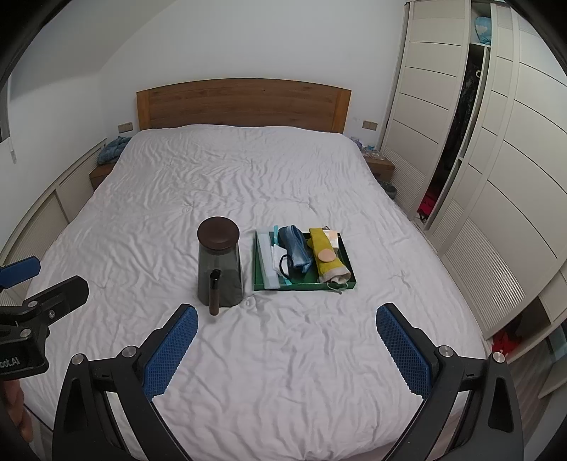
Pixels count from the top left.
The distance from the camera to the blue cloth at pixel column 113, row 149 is 143.2cm.
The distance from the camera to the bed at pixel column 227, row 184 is 99.0cm.
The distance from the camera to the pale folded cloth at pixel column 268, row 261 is 61.2cm.
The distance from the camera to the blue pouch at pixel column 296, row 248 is 64.4cm.
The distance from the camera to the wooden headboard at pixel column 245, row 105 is 148.1cm.
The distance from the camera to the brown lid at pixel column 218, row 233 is 42.3cm.
